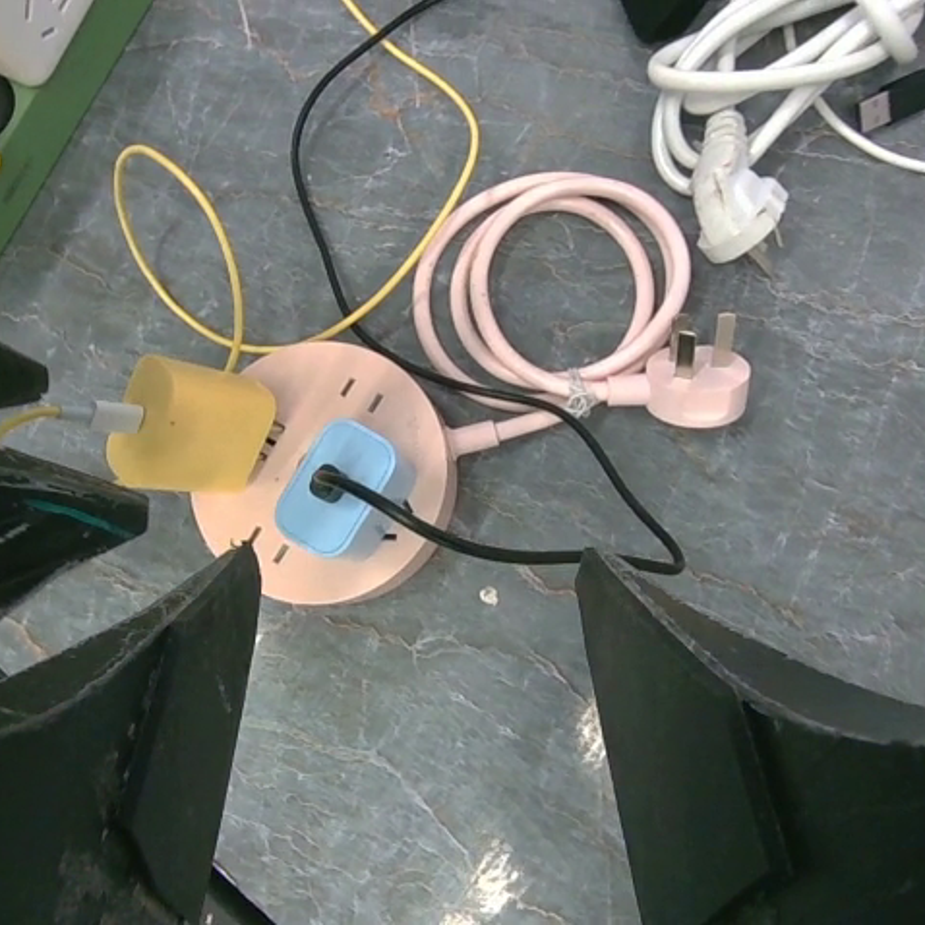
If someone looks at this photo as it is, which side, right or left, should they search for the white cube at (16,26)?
left
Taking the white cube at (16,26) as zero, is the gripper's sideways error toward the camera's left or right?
right
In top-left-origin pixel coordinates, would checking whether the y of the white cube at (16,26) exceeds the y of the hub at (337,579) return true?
no
